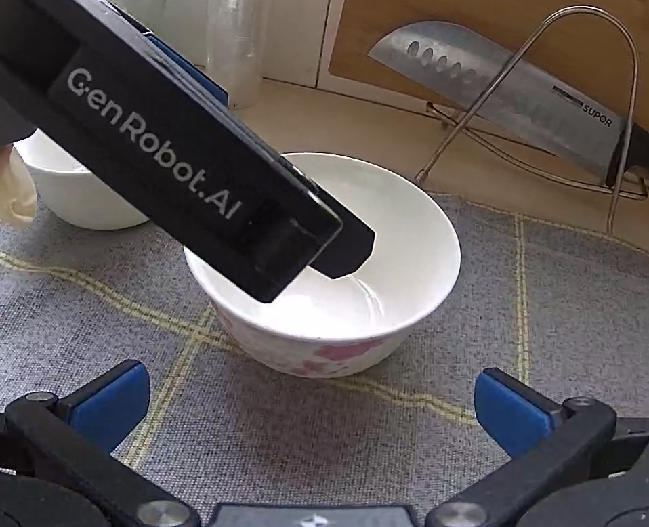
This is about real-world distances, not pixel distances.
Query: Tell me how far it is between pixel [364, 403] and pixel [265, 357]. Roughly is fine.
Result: ~5 cm
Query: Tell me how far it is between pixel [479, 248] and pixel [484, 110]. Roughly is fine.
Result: ~9 cm
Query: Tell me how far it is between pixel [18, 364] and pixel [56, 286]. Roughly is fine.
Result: ~5 cm
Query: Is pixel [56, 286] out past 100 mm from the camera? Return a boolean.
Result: true
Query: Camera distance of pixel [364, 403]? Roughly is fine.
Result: ~21 cm
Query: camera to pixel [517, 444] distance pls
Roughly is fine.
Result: ~10 cm
